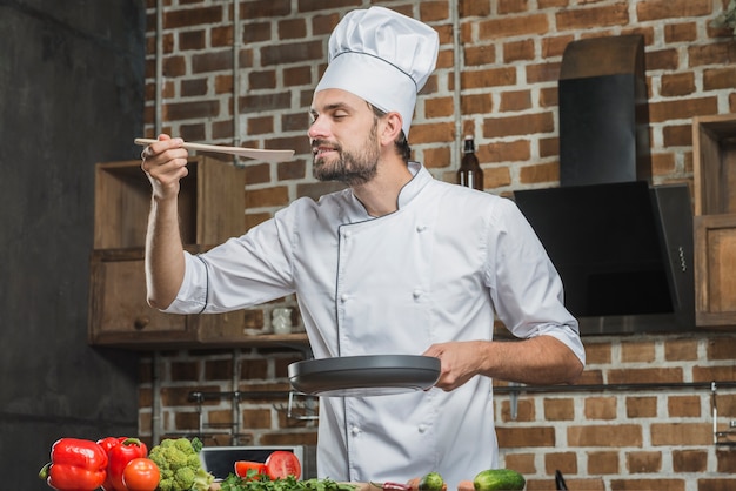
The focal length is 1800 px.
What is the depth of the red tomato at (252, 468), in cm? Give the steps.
Endpoints: (234, 469), (266, 470)
Physical size ≈ 5.3 cm
Size in the image = √((266 - 234)² + (470 - 469)²) = 32 px
Distance = focal length · physical size / size in the image = 1800 · 5.3 / 32 = 298.1 cm
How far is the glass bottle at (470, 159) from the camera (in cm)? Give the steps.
Endpoints: (470, 134), (470, 188)
Physical size ≈ 14.7 cm
Size in the image = 188 - 134 = 54 px
Distance = focal length · physical size / size in the image = 1800 · 14.7 / 54 = 490.0 cm
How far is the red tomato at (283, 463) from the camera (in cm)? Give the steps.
Endpoints: (264, 465), (301, 465)
Physical size ≈ 6.2 cm
Size in the image = 301 - 264 = 37 px
Distance = focal length · physical size / size in the image = 1800 · 6.2 / 37 = 301.6 cm
